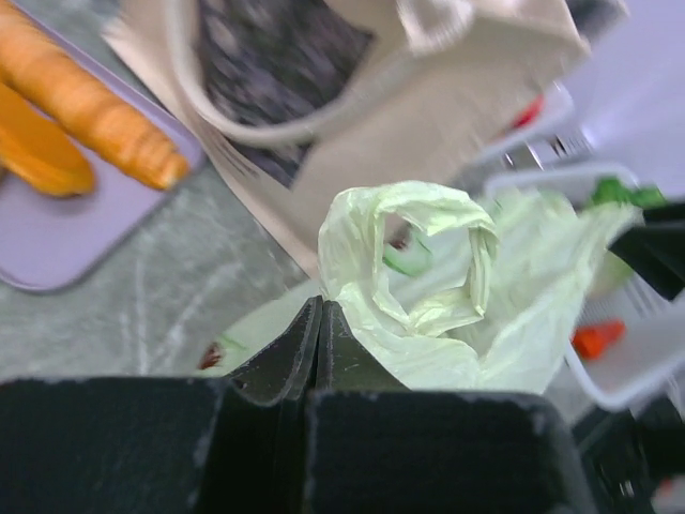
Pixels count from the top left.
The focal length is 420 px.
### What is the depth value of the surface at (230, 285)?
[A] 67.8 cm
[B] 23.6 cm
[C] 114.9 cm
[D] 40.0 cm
[D] 40.0 cm

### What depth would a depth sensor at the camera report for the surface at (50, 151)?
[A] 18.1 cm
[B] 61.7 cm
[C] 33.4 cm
[C] 33.4 cm

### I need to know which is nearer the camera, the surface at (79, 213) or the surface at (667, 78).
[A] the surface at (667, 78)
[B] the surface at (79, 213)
[B] the surface at (79, 213)

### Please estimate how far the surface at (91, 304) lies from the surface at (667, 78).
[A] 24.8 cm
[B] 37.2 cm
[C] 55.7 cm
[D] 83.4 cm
[D] 83.4 cm

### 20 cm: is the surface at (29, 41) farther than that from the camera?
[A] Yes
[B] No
[A] Yes

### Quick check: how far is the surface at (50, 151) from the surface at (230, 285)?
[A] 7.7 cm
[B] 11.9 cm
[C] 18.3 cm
[C] 18.3 cm

